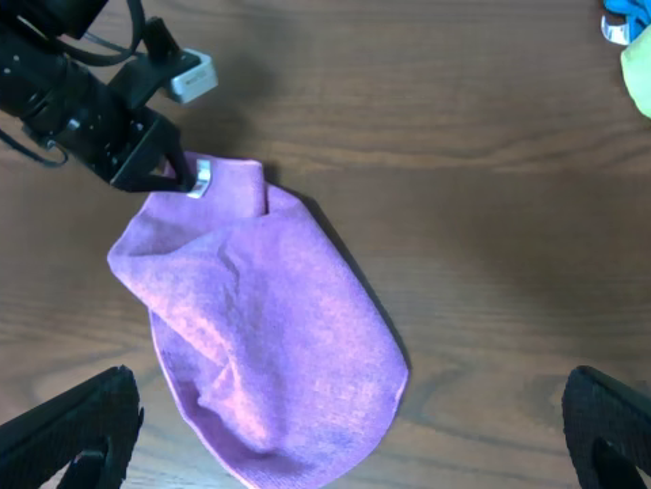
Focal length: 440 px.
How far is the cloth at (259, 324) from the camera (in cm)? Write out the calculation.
Physical size ≈ 16.8 cm
Endpoints: (170, 385), (347, 266)
Size in pixels = √((347 − 170)² + (385 − 266)²) = 213 px
Depth = focal length × physical size / size in pixels = 440 × 16.8 / 213 = 34.7 cm
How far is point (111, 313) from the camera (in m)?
0.392
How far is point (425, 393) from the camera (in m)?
0.342
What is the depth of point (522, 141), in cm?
41.6
